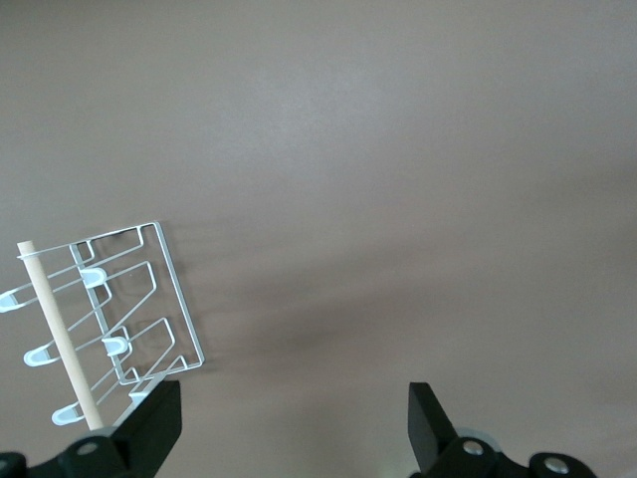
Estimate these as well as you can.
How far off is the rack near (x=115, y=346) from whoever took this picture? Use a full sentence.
The rack near (x=115, y=346) sits 44.9 centimeters from the camera.
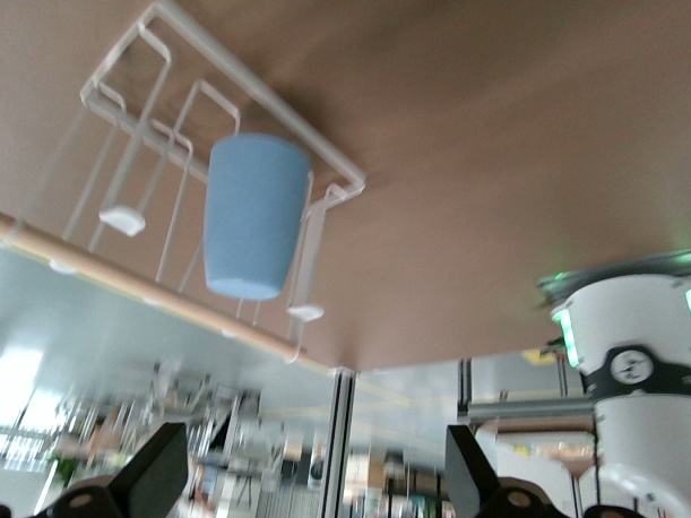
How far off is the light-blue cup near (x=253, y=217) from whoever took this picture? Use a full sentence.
The light-blue cup near (x=253, y=217) sits 31.5 centimeters from the camera.
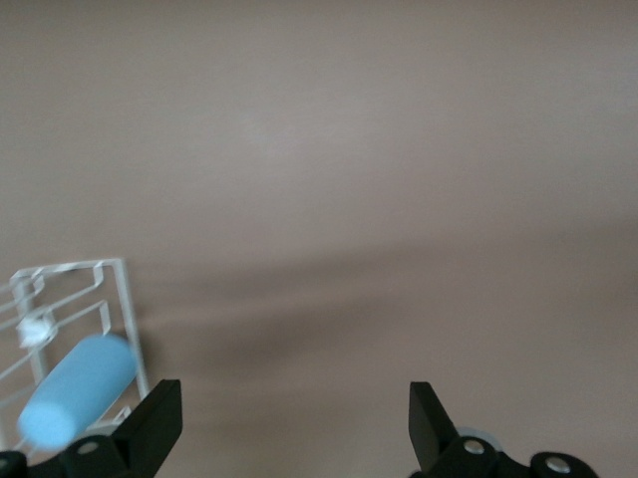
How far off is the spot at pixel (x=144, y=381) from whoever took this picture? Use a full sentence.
The spot at pixel (x=144, y=381) sits 52.9 centimeters from the camera.
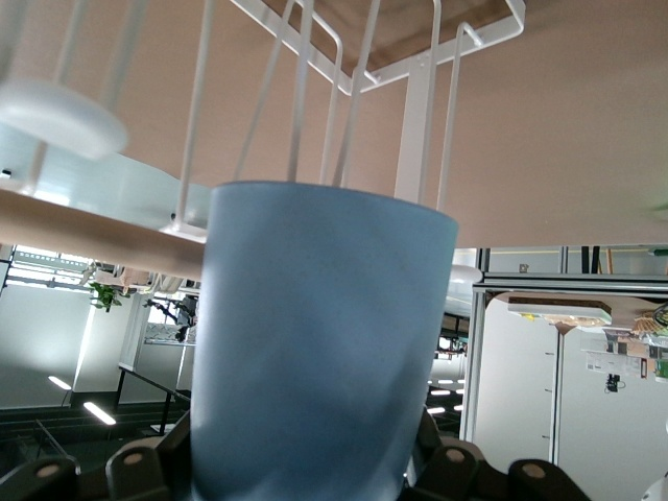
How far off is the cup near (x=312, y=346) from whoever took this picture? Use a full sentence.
The cup near (x=312, y=346) sits 8.8 centimeters from the camera.
